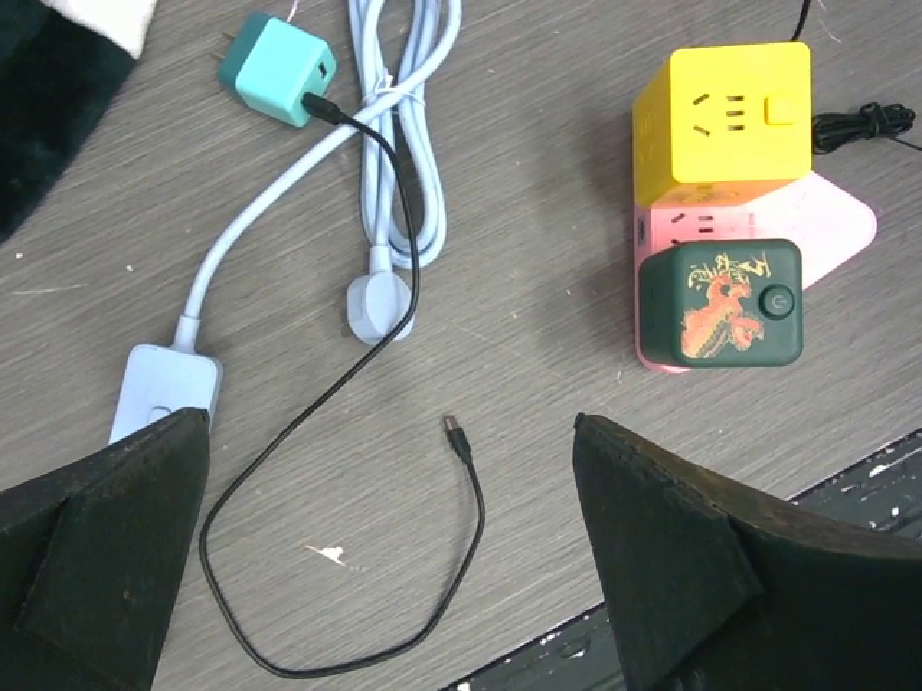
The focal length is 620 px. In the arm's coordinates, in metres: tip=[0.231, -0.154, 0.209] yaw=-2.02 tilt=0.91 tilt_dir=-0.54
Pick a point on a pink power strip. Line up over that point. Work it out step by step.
Pink power strip: at (810, 215)
Where the gripper would land: (353, 391)
Offset right in the image: about 0.235 m
Offset up in the image: about 0.092 m
Image right, in the arm's axes = (cos(yaw), sin(yaw)) = (cos(-2.02), sin(-2.02)) = (-0.434, -0.901)
Image up, in the arm's axes = (-sin(yaw), cos(yaw)) = (0.901, -0.434)
Move = offset right * image right + offset up * image up = 0.235 * (-0.434, -0.901) + 0.092 * (0.901, -0.434) = (-0.019, -0.252) m
New position = tip + move = (0.231, -0.154) + (-0.019, -0.252) = (0.212, -0.406) m
Distance to move = sqrt((-0.019)^2 + (-0.252)^2) = 0.253 m
Lined up before the move (within 0.02 m)? 0.253 >= 0.02, so no
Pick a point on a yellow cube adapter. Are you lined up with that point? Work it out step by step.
Yellow cube adapter: at (725, 101)
Where the gripper would land: (353, 391)
Offset right in the image: about 0.157 m
Offset up in the image: about 0.129 m
Image right, in the arm's axes = (cos(yaw), sin(yaw)) = (cos(-2.02), sin(-2.02)) = (-0.434, -0.901)
Image up, in the arm's axes = (-sin(yaw), cos(yaw)) = (0.901, -0.434)
Move = offset right * image right + offset up * image up = 0.157 * (-0.434, -0.901) + 0.129 * (0.901, -0.434) = (0.048, -0.197) m
New position = tip + move = (0.231, -0.154) + (0.048, -0.197) = (0.279, -0.351) m
Distance to move = sqrt(0.048^2 + (-0.197)^2) = 0.203 m
Lined up (within 0.02 m)? 0.203 >= 0.02, so no
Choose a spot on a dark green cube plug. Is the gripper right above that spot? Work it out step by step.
Dark green cube plug: at (721, 288)
Where the gripper would land: (353, 391)
Offset right in the image: about 0.156 m
Offset up in the image: about 0.047 m
Image right, in the arm's axes = (cos(yaw), sin(yaw)) = (cos(-2.02), sin(-2.02)) = (-0.434, -0.901)
Image up, in the arm's axes = (-sin(yaw), cos(yaw)) = (0.901, -0.434)
Move = offset right * image right + offset up * image up = 0.156 * (-0.434, -0.901) + 0.047 * (0.901, -0.434) = (-0.025, -0.161) m
New position = tip + move = (0.231, -0.154) + (-0.025, -0.161) = (0.206, -0.315) m
Distance to move = sqrt((-0.025)^2 + (-0.161)^2) = 0.163 m
Lined up (within 0.02 m)? 0.163 >= 0.02, so no
